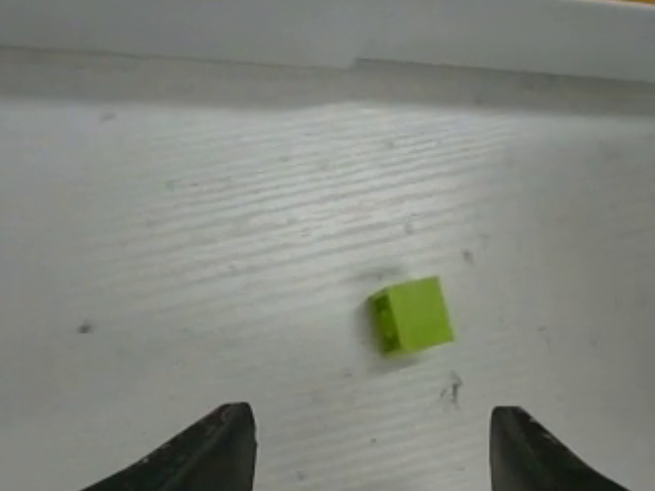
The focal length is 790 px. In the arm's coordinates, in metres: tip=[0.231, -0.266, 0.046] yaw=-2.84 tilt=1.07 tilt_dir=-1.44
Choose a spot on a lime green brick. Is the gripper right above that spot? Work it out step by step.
Lime green brick: at (411, 314)
Going straight down, the gripper lands at: (337, 431)
Offset right in the image ≈ 0.013 m
Offset up in the image ≈ 0.026 m
Image right, in the arm's axes = (cos(yaw), sin(yaw)) = (cos(-2.84), sin(-2.84)) = (-0.955, -0.297)
Image up, in the arm's axes = (-sin(yaw), cos(yaw)) = (0.297, -0.955)
Move = offset right × image right + offset up × image up = 0.013 × (-0.955, -0.297) + 0.026 × (0.297, -0.955) = (-0.005, -0.029) m
Target = tip + move = (0.231, -0.266) + (-0.005, -0.029) = (0.226, -0.295) m
Length of the move = √((-0.005)² + (-0.029)²) = 0.029 m
Lined up (within 0.02 m)? 0.029 ≥ 0.02, so no
